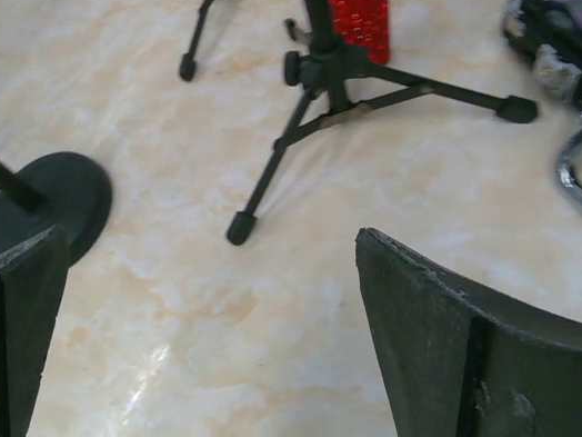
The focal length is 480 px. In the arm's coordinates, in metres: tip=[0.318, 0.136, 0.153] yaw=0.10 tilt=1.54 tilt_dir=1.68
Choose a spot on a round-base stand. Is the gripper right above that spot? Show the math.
Round-base stand: pixel (66, 175)
Going straight down, the gripper lands at: (299, 368)
Error right in the picture: about -0.167 m
Error up in the picture: about 0.158 m
Picture right, in the arm's axes = (cos(yaw), sin(yaw)) = (cos(0.10), sin(0.10)) = (0.995, 0.100)
Picture up, in the arm's axes = (-sin(yaw), cos(yaw)) = (-0.100, 0.995)
Move = error right * picture right + error up * picture up = -0.167 * (0.995, 0.100) + 0.158 * (-0.100, 0.995) = (-0.182, 0.141) m
Target = tip + move = (0.318, 0.136) + (-0.182, 0.141) = (0.136, 0.277) m
Length of the move = sqrt((-0.182)^2 + 0.141^2) = 0.230 m
Lined up (within 0.02 m)? 0.230 >= 0.02, so no
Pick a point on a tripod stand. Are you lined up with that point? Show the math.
Tripod stand: pixel (337, 61)
Going straight down, the gripper lands at: (299, 368)
Error right in the picture: about 0.051 m
Error up in the picture: about 0.145 m
Picture right, in the arm's axes = (cos(yaw), sin(yaw)) = (cos(0.10), sin(0.10)) = (0.995, 0.100)
Picture up, in the arm's axes = (-sin(yaw), cos(yaw)) = (-0.100, 0.995)
Move = error right * picture right + error up * picture up = 0.051 * (0.995, 0.100) + 0.145 * (-0.100, 0.995) = (0.036, 0.149) m
Target = tip + move = (0.318, 0.136) + (0.036, 0.149) = (0.354, 0.285) m
Length of the move = sqrt(0.036^2 + 0.149^2) = 0.153 m
Lined up (within 0.02 m)? 0.153 >= 0.02, so no
